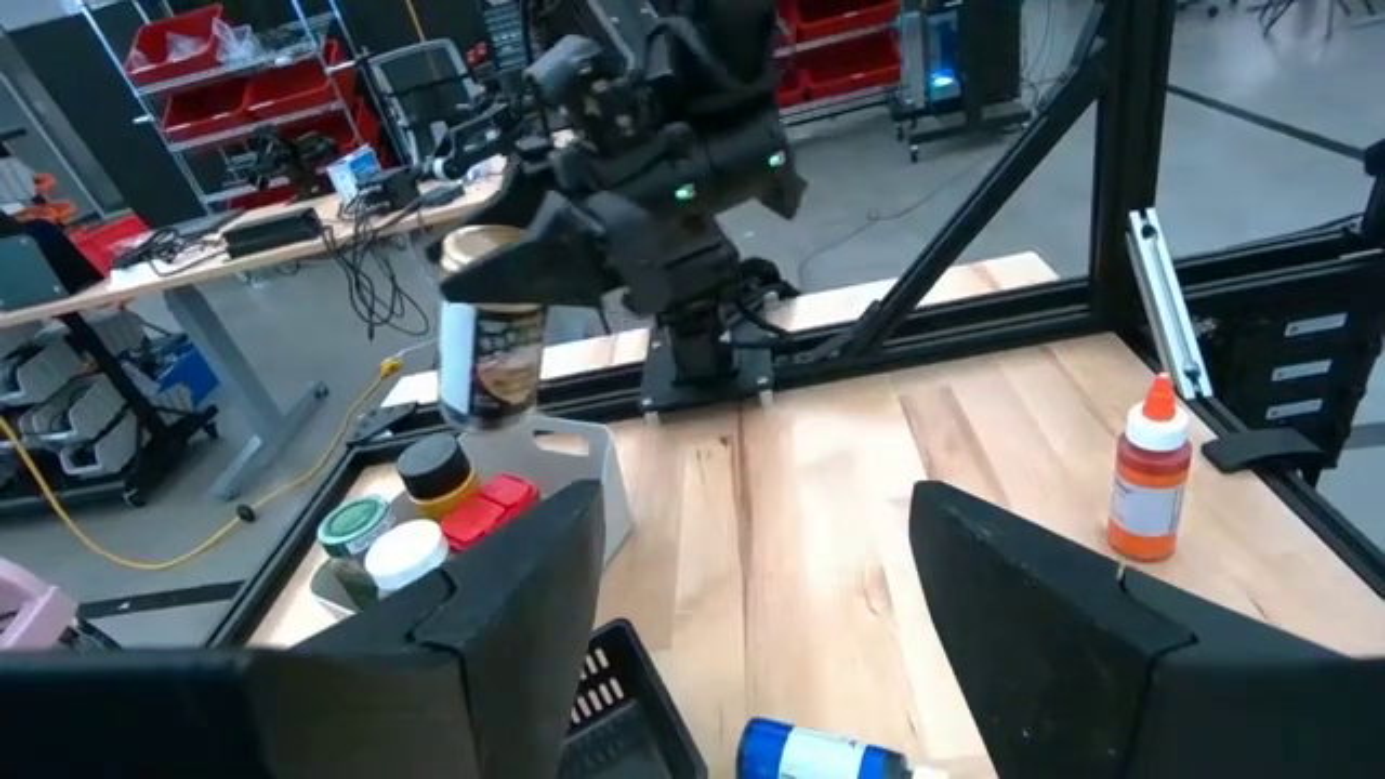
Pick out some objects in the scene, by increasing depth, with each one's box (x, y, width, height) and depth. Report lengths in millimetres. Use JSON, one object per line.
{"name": "orange glue bottle", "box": [1108, 374, 84, 189], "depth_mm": 367}
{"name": "white lid bottle", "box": [364, 519, 84, 78], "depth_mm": 397}
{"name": "black plastic basket", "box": [558, 619, 150, 160], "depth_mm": 398}
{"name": "green lid jar", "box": [316, 498, 78, 108], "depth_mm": 429}
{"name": "red plastic container", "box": [69, 214, 80, 63], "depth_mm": 2178}
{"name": "black office chair", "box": [370, 39, 110, 125], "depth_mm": 3406}
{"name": "red storage bin", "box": [247, 39, 110, 82], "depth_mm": 3756}
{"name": "red storage bin", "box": [126, 4, 97, 80], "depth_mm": 3806}
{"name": "red storage bin", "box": [162, 78, 89, 65], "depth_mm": 3893}
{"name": "red storage bin", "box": [799, 32, 101, 68], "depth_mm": 4310}

